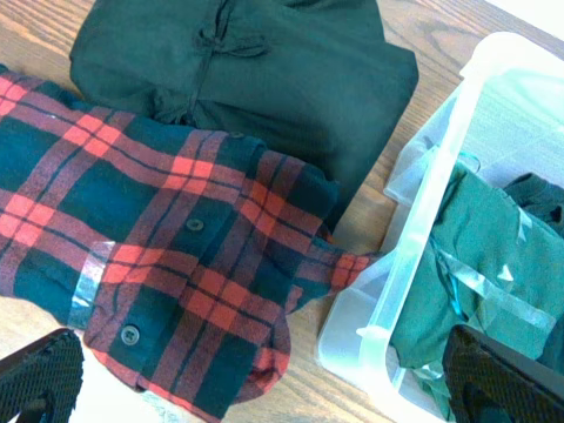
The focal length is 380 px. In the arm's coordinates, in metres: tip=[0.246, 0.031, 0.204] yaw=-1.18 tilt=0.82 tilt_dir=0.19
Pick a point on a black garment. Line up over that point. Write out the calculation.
Black garment: pixel (282, 71)
Going straight down, the gripper lands at: (203, 347)
Error right in the picture ~ 0.058 m
Error up in the picture ~ 0.223 m
Picture right, in the arm's axes = (cos(yaw), sin(yaw)) = (cos(-1.18), sin(-1.18)) = (0.381, -0.925)
Picture up, in the arm's axes = (-sin(yaw), cos(yaw)) = (0.925, 0.381)
Move = error right * picture right + error up * picture up = 0.058 * (0.381, -0.925) + 0.223 * (0.925, 0.381) = (0.228, 0.031) m
New position = tip + move = (0.246, 0.031) + (0.228, 0.031) = (0.474, 0.062) m
Distance to move = sqrt(0.228**2 + 0.031**2) = 0.230 m
Lined up before the move (within 0.02 m)? 0.230 >= 0.02, so no
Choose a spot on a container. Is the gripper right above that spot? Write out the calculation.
Container: pixel (528, 119)
Going straight down, the gripper lands at: (203, 347)
Error right in the picture ~ 0.258 m
Error up in the picture ~ 0.179 m
Picture right, in the arm's axes = (cos(yaw), sin(yaw)) = (cos(-1.18), sin(-1.18)) = (0.381, -0.925)
Picture up, in the arm's axes = (-sin(yaw), cos(yaw)) = (0.925, 0.381)
Move = error right * picture right + error up * picture up = 0.258 * (0.381, -0.925) + 0.179 * (0.925, 0.381) = (0.264, -0.170) m
New position = tip + move = (0.246, 0.031) + (0.264, -0.170) = (0.510, -0.139) m
Distance to move = sqrt(0.264**2 + (-0.170)**2) = 0.314 m
Lined up (within 0.02 m)? 0.314 >= 0.02, so no
